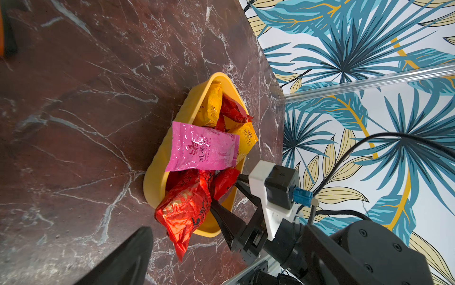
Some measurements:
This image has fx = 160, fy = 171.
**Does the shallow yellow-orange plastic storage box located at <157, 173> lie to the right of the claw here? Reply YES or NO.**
NO

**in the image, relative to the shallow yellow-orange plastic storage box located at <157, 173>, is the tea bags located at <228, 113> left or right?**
Right

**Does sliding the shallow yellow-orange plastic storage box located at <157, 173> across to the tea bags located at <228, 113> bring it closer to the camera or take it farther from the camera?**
Farther

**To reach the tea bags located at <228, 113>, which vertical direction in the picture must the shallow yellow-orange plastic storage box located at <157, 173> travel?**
Up

